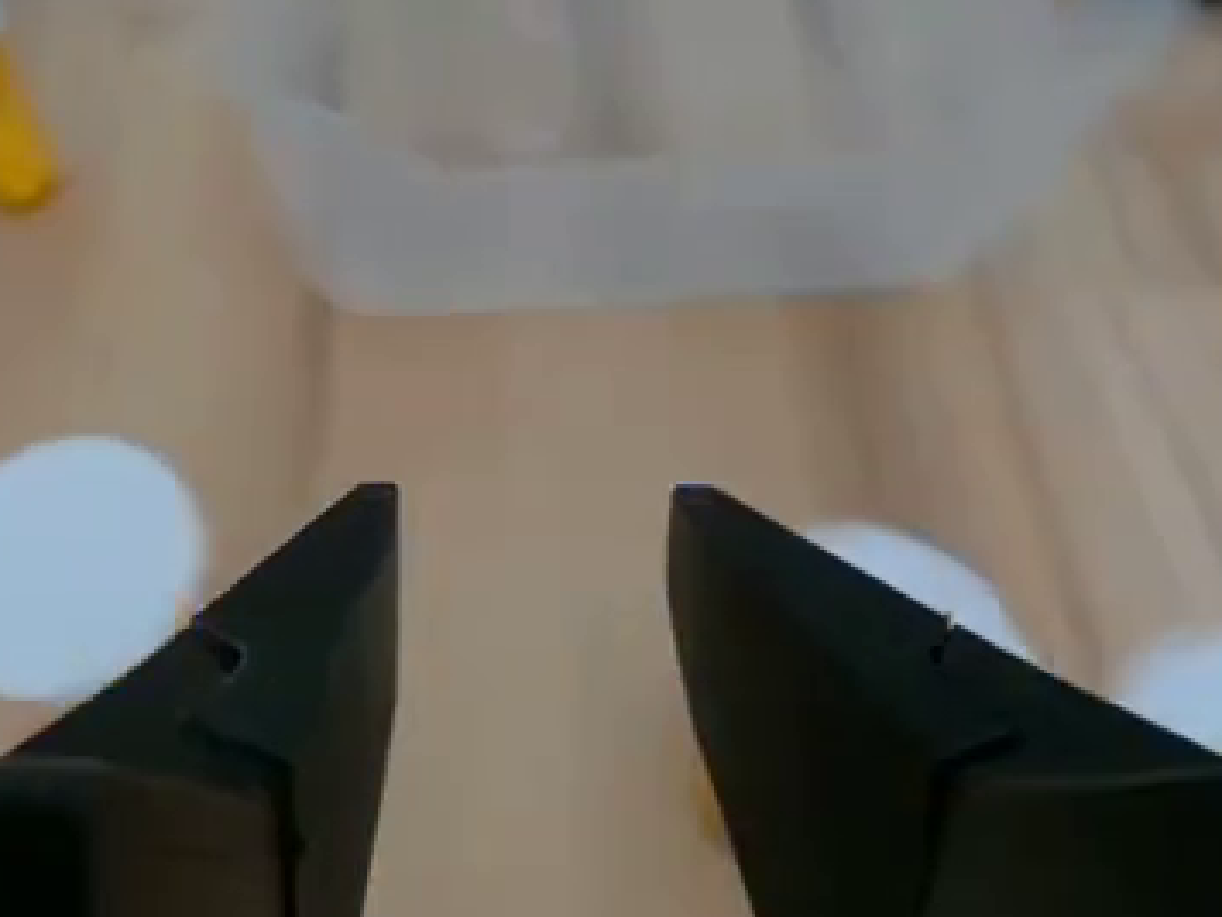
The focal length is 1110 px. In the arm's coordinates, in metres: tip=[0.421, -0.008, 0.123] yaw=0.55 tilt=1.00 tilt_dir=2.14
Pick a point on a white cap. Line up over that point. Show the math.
White cap: pixel (53, 564)
Where the gripper would land: (520, 834)
Offset right in the image ≈ -0.075 m
Offset up in the image ≈ 0.026 m
Image right, in the arm's axes = (cos(yaw), sin(yaw)) = (cos(0.55), sin(0.55)) = (0.853, 0.523)
Image up, in the arm's axes = (-sin(yaw), cos(yaw)) = (-0.523, 0.853)
Move = offset right × image right + offset up × image up = -0.075 × (0.853, 0.523) + 0.026 × (-0.523, 0.853) = (-0.078, -0.017) m
New position = tip + move = (0.421, -0.008) + (-0.078, -0.017) = (0.343, -0.025) m
Distance to move = √((-0.078)² + (-0.017)²) = 0.080 m
Lined up before the move (within 0.02 m)? 0.080 ≥ 0.02, so no
